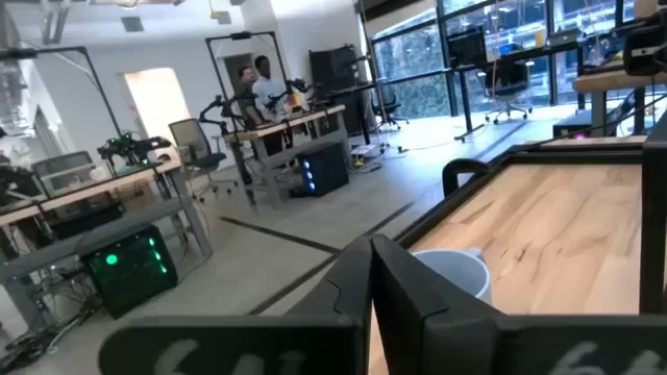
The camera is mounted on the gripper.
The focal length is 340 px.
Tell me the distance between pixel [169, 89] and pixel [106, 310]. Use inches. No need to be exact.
122 in.

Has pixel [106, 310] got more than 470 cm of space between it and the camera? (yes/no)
No.

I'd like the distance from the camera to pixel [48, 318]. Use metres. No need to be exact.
2.30 m.

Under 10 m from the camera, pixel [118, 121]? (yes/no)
Yes.

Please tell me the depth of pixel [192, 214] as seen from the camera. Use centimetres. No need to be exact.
272 cm.

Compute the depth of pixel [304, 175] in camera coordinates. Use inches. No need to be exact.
138 in.

